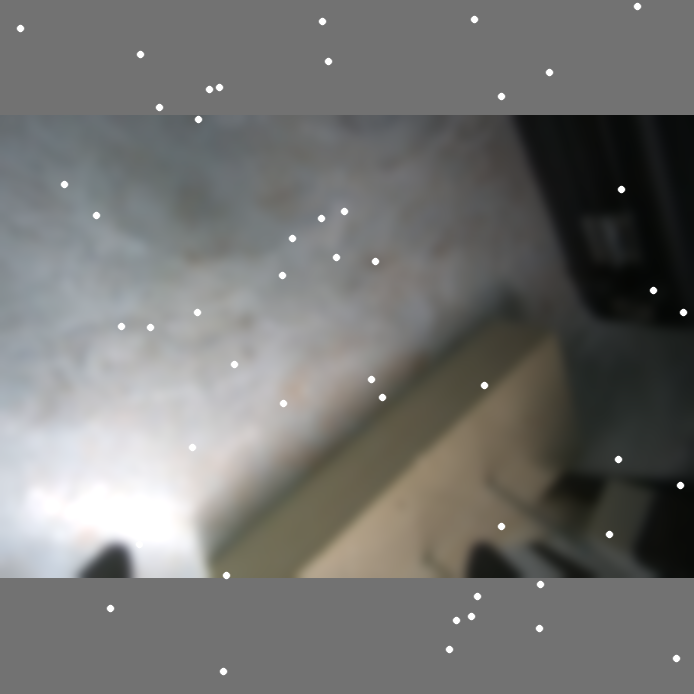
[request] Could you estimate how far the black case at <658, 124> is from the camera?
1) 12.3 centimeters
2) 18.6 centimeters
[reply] 2) 18.6 centimeters
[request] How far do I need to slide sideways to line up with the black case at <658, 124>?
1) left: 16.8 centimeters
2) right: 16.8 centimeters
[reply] 2) right: 16.8 centimeters
